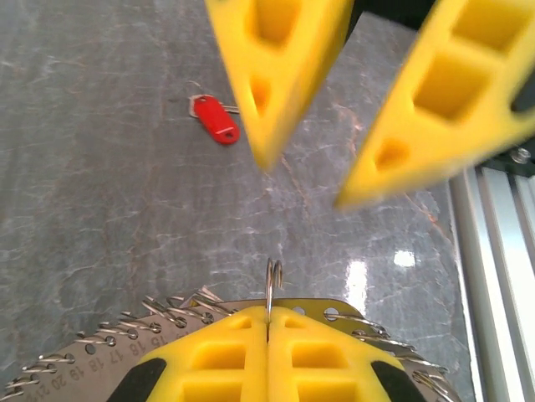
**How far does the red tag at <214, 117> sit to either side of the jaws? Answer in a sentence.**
Compared with the fingertips, the red tag at <214, 117> sits off to the side by 4.2cm to the left.

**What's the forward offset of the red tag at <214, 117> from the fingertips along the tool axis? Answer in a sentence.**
Projected onto the approach axis, the distance from the fingertips to the red tag at <214, 117> comes to 18.6cm.

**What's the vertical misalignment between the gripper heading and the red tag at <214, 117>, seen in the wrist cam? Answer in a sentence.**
Relative to where the jaws point in the wrist view, the red tag at <214, 117> is 2.0cm up.

